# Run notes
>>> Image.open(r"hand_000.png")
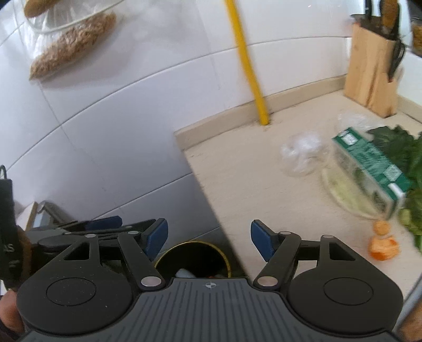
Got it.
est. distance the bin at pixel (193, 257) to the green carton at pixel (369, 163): 22 inches
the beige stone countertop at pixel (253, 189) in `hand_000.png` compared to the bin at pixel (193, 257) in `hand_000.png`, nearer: The beige stone countertop
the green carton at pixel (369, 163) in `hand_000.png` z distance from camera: 7 inches
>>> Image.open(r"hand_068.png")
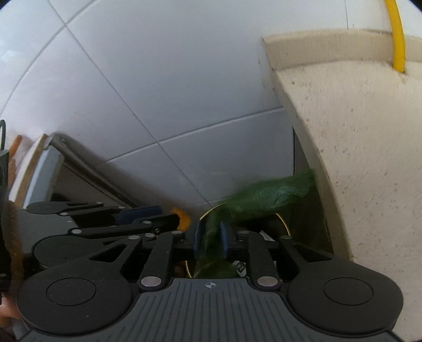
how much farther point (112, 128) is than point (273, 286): 9 inches
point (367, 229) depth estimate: 4 inches
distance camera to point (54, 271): 2 inches
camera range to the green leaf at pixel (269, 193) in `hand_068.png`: 6 inches
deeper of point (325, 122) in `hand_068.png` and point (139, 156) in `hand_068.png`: Point (139, 156) in `hand_068.png`
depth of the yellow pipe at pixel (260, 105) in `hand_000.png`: 15 inches
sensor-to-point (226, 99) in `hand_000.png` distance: 15 inches
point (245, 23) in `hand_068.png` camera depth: 7 inches
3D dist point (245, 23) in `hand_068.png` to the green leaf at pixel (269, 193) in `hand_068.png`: 7 inches
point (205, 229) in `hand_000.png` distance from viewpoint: 24 inches
